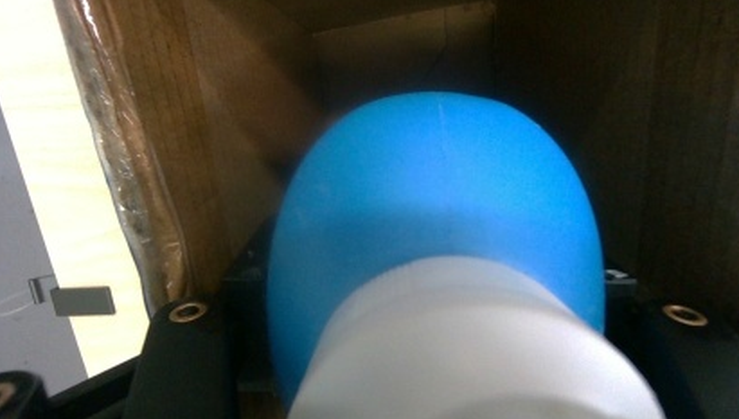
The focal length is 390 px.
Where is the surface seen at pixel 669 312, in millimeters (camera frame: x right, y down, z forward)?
(52, 18, 66)

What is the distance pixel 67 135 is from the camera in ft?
0.81

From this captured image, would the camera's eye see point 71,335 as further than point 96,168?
Yes

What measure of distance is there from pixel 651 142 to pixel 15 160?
358mm

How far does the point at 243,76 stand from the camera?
90 millimetres

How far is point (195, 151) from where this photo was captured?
0.07 m

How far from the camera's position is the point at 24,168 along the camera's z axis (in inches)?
10.15

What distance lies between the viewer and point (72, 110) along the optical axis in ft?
0.80

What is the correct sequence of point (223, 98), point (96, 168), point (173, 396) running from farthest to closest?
1. point (96, 168)
2. point (223, 98)
3. point (173, 396)

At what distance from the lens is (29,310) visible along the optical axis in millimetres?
302

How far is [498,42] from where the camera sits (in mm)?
189

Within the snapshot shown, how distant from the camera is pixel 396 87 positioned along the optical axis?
205 mm

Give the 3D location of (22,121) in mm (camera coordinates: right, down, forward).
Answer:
(-223, -57, 249)

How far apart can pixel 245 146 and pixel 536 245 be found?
6.5cm

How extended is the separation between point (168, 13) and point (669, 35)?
9.0cm

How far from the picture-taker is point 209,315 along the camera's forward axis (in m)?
0.07

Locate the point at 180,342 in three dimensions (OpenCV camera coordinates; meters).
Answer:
(-0.033, 0.023, 0.067)

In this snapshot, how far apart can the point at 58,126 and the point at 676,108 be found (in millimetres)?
310

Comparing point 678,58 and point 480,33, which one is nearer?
point 678,58

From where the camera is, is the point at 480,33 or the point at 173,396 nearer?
the point at 173,396

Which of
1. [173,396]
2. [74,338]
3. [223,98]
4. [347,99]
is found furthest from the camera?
[74,338]

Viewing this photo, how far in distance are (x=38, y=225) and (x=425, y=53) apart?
0.982 feet
